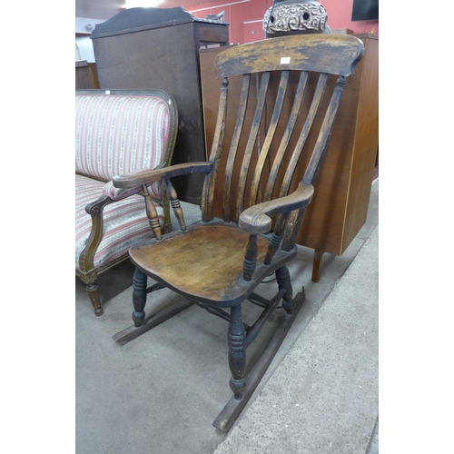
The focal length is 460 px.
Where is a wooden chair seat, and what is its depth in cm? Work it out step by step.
Position in the image: (205, 262)
Endpoints: (131, 259), (289, 259)
Apparent size = 289 - 131 = 158 px
True size ~ 49.6 cm
Depth = focal length * true size / apparent size = 460 * 49.6 / 158 = 144.4 cm
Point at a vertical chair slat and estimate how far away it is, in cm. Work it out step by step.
Position in the image: (251, 143)
Endpoints: (235, 220), (266, 71)
Apparent size = sqrt((266 - 235)**2 + (220 - 71)**2) = 152 px
True size ~ 51.9 cm
Depth = focal length * true size / apparent size = 460 * 51.9 / 152 = 157.1 cm
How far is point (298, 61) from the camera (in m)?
1.45
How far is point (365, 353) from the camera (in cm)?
157.9
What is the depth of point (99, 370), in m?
1.59
